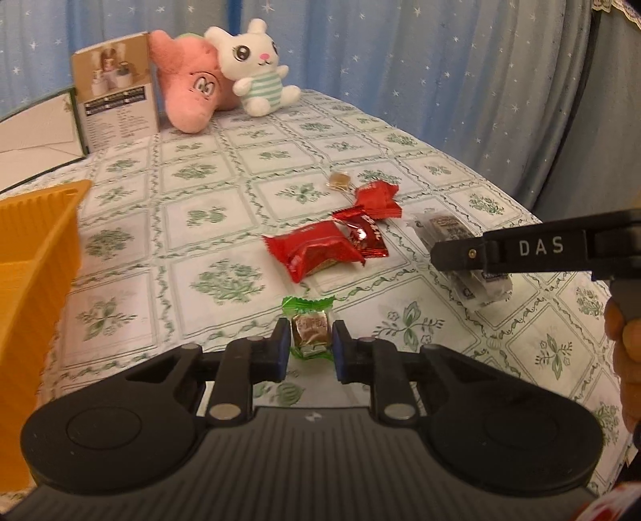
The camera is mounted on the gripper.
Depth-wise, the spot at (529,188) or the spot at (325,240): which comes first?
the spot at (325,240)
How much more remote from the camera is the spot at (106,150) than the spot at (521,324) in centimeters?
19.5 centimetres
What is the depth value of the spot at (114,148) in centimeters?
39.5 centimetres
